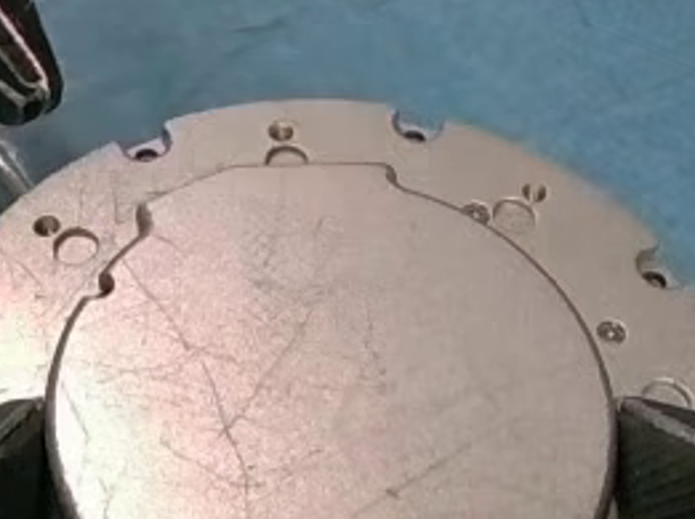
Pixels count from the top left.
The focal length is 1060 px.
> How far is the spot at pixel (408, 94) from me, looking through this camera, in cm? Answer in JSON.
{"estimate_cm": 18.8}
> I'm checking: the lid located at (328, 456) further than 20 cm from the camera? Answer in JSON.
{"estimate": false}
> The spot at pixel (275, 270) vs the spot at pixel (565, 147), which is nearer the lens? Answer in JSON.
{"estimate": "spot at pixel (275, 270)"}
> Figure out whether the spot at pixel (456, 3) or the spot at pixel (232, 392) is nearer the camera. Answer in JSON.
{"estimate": "spot at pixel (232, 392)"}
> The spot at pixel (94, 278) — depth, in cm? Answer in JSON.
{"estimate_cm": 10.8}
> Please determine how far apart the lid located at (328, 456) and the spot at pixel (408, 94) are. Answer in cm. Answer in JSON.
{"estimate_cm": 10.7}
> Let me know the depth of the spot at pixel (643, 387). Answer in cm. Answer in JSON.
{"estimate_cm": 10.8}
